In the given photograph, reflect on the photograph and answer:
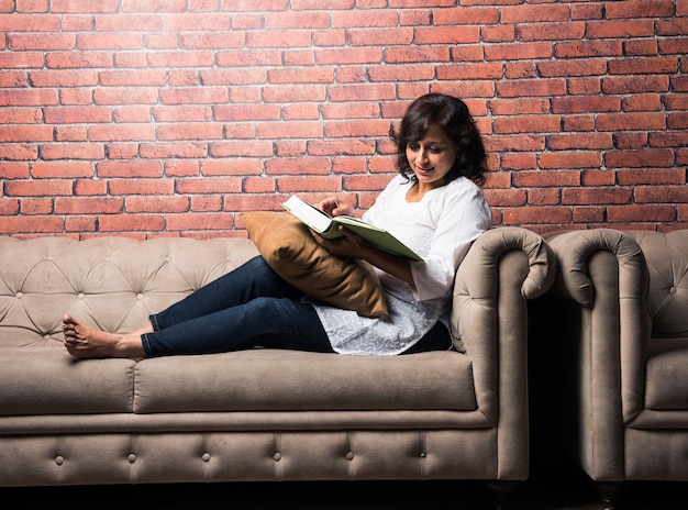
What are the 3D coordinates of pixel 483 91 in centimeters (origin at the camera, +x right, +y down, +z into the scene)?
(57, -67, 274)

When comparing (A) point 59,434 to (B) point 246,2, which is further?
(B) point 246,2

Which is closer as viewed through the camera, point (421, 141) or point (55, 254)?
point (421, 141)

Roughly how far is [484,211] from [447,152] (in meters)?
0.23

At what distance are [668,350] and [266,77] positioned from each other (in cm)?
182

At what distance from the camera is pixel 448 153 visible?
2.07 meters

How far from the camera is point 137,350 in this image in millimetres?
1832

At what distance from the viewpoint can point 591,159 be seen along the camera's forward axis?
2.74 meters

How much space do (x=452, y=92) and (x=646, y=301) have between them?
1.31 meters

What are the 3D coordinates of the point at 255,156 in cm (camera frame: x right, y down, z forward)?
(-37, -41, 276)

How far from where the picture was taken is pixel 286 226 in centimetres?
189

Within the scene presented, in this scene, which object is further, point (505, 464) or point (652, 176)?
point (652, 176)

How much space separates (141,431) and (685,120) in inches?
94.2

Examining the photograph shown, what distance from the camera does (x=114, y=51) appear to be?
274 centimetres

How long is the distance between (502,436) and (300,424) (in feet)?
1.76

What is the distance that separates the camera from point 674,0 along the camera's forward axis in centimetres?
271

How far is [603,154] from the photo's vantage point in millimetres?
2734

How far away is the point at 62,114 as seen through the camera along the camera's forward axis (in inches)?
108

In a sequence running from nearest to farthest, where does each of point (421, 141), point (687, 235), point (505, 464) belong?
point (505, 464) → point (421, 141) → point (687, 235)

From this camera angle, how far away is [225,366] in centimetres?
176

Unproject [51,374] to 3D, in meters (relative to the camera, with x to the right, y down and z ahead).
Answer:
(-0.77, 0.31, 1.75)

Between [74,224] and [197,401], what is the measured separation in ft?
4.48

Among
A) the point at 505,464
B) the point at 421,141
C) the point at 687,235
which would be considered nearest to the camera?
the point at 505,464
